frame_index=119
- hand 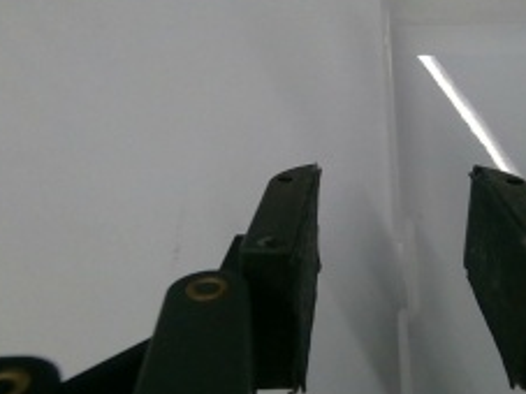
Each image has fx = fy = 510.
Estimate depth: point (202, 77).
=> Approximately 16.9 centimeters
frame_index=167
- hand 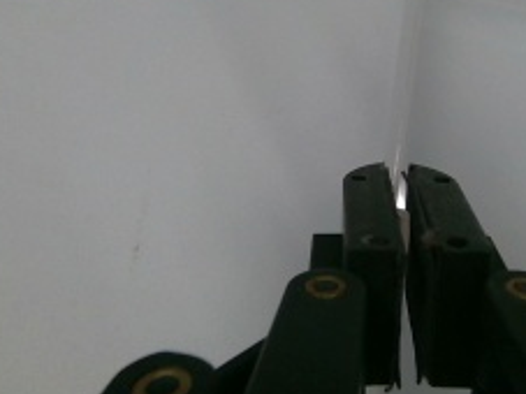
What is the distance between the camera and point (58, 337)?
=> Approximately 12.7 centimeters
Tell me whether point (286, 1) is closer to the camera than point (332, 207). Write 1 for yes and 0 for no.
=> 0
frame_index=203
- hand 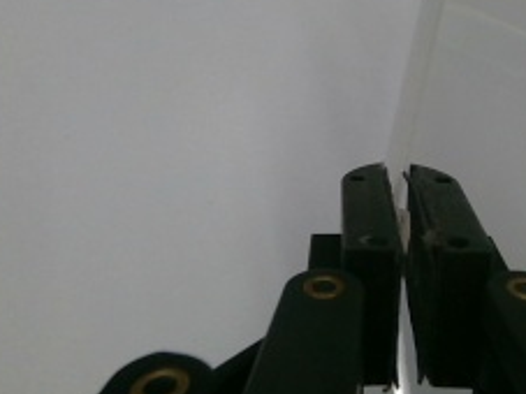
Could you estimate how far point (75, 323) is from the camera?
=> Approximately 14.2 centimeters
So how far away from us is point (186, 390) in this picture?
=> Approximately 5.9 centimeters
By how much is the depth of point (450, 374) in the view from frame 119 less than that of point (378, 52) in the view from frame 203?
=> 4.5 centimeters
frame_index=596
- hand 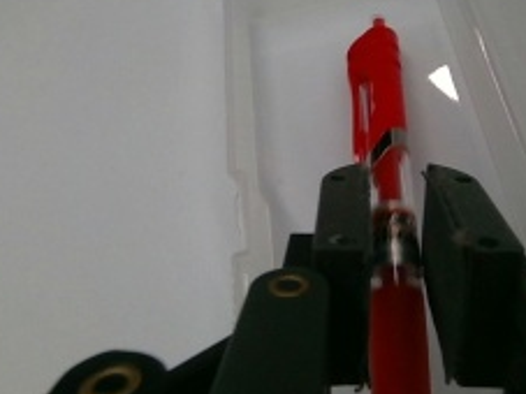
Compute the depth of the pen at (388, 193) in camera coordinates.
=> Approximately 10.4 centimeters
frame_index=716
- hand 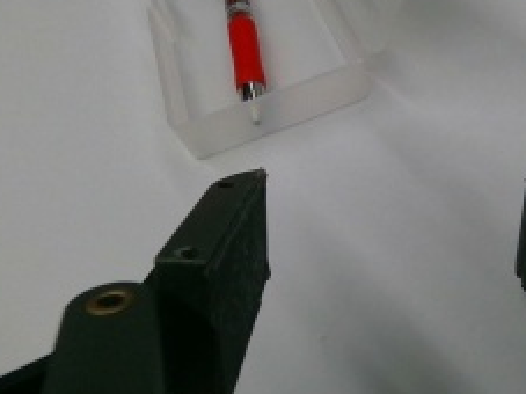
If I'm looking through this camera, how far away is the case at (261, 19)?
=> Approximately 22.4 centimeters
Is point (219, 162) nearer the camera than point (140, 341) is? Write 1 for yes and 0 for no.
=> 0
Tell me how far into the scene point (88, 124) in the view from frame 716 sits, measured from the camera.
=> Approximately 21.7 centimeters
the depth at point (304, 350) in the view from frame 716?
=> Approximately 14.3 centimeters
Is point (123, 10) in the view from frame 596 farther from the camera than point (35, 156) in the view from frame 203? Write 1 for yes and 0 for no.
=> 1
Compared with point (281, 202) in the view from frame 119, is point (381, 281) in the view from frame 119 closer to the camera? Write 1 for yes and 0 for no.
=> 0
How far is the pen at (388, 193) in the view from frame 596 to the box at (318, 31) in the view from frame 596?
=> Approximately 8.6 centimeters
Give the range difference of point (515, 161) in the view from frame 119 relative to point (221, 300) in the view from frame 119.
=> Approximately 7.2 centimeters
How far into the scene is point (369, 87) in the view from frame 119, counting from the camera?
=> Approximately 15.8 centimeters
